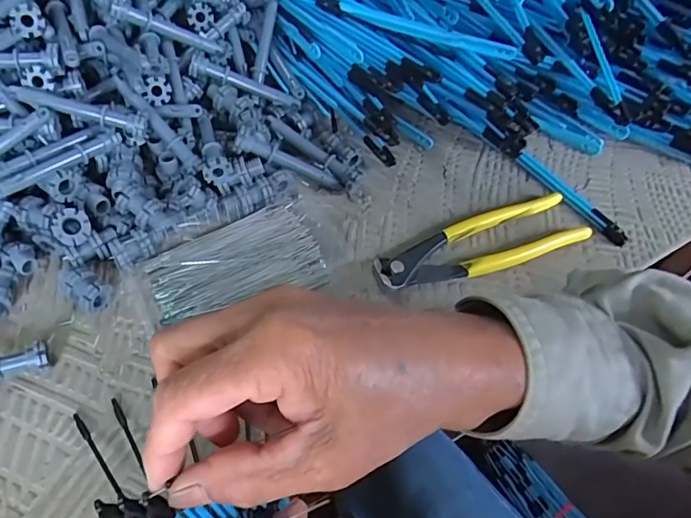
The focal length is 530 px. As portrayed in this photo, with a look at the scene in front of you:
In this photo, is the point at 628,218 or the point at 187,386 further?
the point at 628,218

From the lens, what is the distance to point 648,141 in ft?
1.542

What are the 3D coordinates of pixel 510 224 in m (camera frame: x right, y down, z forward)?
(0.128, -0.027, 0.423)

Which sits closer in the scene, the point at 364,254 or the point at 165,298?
the point at 165,298

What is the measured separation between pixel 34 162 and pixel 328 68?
241 millimetres

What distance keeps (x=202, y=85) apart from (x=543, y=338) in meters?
0.349

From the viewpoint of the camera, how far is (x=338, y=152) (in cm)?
43.6

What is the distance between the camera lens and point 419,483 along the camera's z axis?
0.495m

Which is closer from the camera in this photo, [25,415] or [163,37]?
[25,415]

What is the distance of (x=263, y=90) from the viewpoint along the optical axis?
0.446 m

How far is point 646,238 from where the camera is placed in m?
0.424

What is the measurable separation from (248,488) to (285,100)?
345 mm

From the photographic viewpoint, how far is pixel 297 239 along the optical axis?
402mm

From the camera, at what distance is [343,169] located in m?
0.424

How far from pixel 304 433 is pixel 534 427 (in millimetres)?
94

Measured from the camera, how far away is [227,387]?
168mm

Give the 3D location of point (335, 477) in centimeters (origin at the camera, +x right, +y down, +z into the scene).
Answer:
(-0.4, 7.3, 17.7)

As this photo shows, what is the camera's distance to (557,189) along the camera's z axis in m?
0.440

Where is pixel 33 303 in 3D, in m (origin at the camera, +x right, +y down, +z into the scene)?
(-0.224, 0.032, 0.365)

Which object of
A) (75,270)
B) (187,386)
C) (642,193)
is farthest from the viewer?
(642,193)

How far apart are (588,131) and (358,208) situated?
0.214 meters

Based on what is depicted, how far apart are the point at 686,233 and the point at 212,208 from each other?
0.366 meters

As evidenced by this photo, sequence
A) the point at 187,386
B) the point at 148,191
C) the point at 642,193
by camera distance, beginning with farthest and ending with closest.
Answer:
1. the point at 642,193
2. the point at 148,191
3. the point at 187,386
